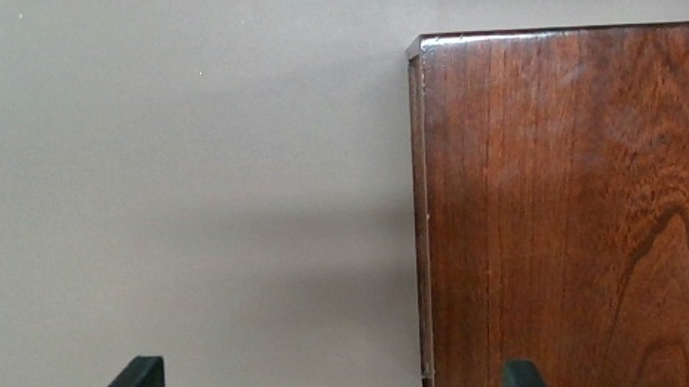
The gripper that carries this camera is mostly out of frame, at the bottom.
- Left of the end effector or right of it, where's the box @ <631, 239>?
A. left
B. right
- B
- Project the fingertip-to-box @ <631, 239> vector onto the approach axis: how long is it?
A. 2.3 inches
B. 4.2 inches
C. 7.8 inches
D. 14.2 inches
- C
